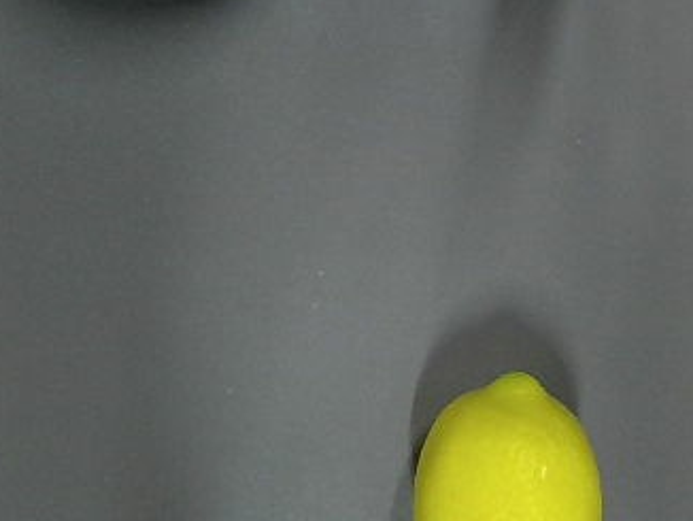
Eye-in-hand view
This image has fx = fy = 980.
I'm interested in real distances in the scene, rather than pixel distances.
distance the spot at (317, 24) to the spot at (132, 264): 11.2 cm
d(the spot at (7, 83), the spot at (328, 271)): 13.4 cm
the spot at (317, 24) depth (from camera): 36.2 cm
